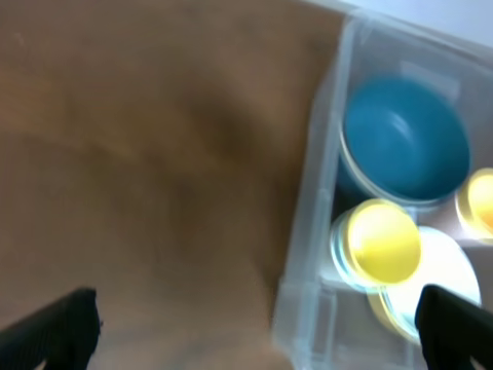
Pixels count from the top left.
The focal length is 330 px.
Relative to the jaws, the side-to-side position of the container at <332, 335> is 9.4cm to the right.
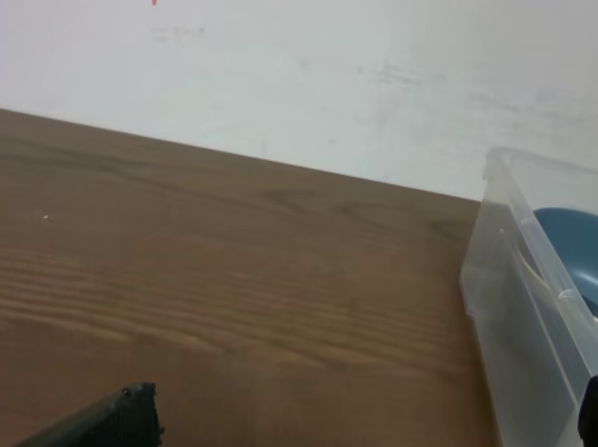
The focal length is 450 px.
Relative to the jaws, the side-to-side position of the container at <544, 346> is 10.4cm to the right.
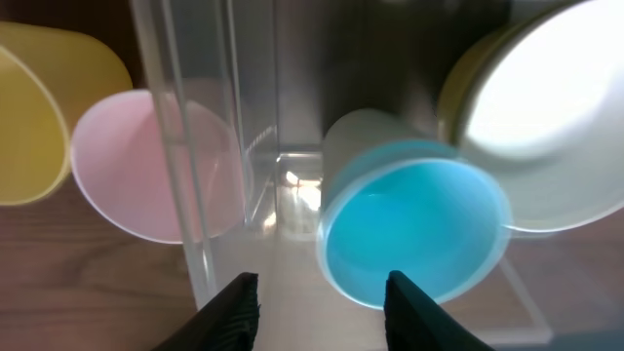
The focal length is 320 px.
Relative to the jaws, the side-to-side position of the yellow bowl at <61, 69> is 10.8cm to the left.
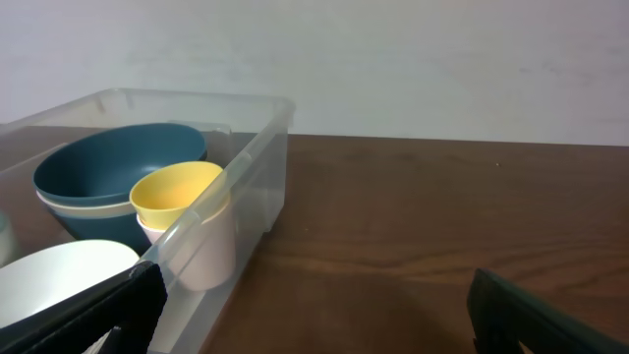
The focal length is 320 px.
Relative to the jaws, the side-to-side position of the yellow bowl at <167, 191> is 12.3cm to the left.
